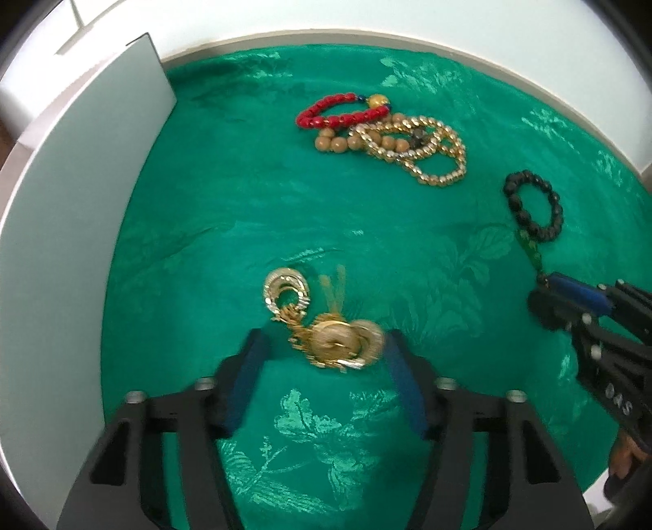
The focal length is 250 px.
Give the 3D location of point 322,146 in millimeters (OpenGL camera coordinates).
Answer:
(-1, 86, -159)

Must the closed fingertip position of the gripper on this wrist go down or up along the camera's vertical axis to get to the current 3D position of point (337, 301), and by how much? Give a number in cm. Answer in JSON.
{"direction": "up", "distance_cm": 1.9}

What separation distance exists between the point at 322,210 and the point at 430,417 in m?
0.121

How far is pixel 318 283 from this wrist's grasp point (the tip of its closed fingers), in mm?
28

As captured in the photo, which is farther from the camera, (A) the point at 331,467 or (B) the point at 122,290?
(B) the point at 122,290

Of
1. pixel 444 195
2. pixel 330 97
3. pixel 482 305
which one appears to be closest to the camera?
pixel 482 305

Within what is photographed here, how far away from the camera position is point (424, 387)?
0.073 m

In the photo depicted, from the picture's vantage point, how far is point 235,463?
0.099 m

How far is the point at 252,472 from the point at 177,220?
159mm

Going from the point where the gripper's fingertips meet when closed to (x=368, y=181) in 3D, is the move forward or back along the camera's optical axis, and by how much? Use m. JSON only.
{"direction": "forward", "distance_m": 0.023}

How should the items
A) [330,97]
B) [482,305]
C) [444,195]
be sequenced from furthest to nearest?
[330,97], [444,195], [482,305]

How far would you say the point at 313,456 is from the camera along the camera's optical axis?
0.335 ft

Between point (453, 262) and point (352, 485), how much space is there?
139mm

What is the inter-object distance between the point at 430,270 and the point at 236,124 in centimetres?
18.5

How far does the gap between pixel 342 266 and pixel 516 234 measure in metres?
0.134

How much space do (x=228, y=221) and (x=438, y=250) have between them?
0.127m

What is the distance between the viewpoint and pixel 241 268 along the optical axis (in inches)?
5.28

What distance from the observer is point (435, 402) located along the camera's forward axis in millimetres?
67

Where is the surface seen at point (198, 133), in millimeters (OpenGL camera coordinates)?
(-108, 117, -173)

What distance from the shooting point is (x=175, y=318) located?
4.89 inches

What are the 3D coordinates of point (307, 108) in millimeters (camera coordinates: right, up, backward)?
(-15, 137, -180)

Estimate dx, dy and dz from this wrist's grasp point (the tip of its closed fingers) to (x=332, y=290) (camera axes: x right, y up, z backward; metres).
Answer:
(0.004, 0.025, 0.000)

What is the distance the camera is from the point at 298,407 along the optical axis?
11.1 centimetres

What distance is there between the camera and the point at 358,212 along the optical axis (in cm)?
14.6

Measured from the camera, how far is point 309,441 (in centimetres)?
10.5

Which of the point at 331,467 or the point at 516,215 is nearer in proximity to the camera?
the point at 331,467
